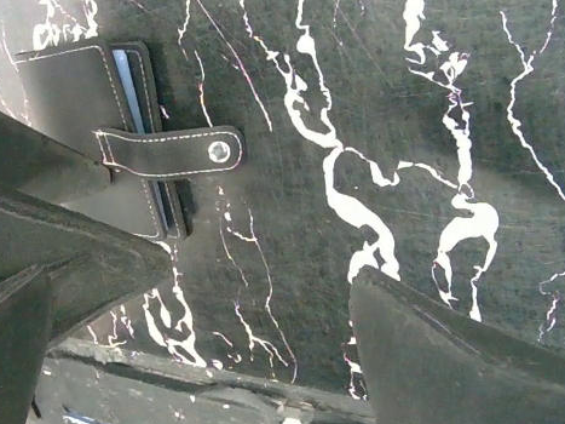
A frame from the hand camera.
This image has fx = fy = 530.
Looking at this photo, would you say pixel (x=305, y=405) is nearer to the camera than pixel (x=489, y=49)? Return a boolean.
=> false
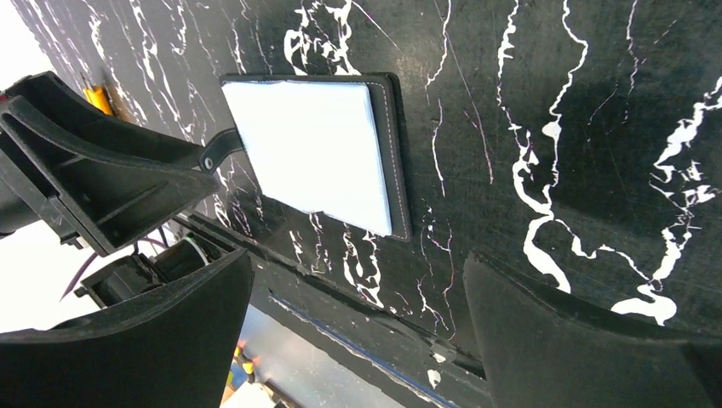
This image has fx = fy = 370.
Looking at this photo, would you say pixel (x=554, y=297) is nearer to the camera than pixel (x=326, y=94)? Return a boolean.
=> true
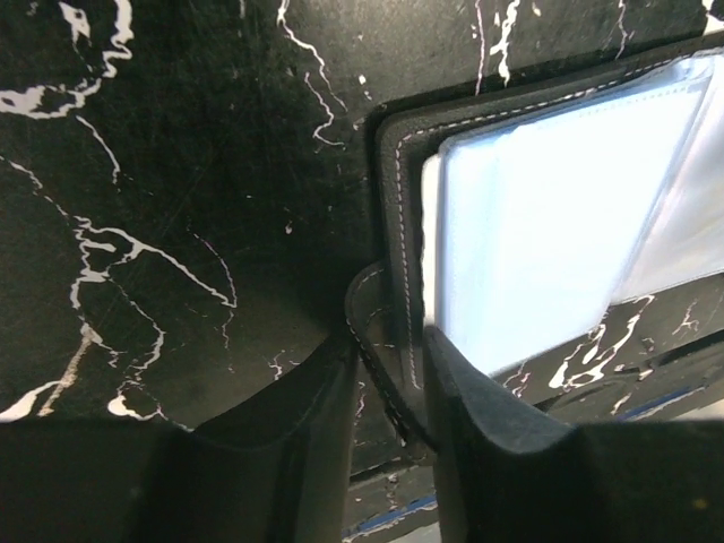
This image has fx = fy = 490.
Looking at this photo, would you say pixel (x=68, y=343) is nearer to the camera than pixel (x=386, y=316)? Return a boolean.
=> true
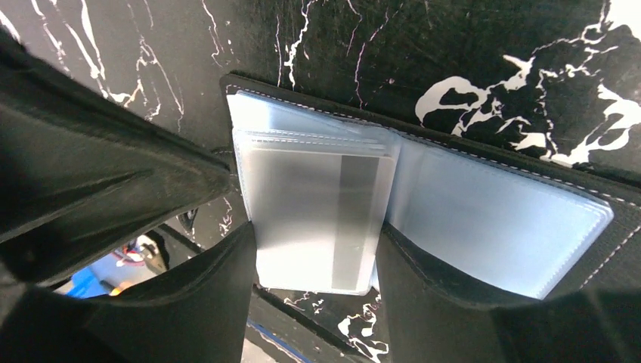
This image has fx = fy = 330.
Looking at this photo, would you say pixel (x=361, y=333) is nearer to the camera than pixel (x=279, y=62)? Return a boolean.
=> false
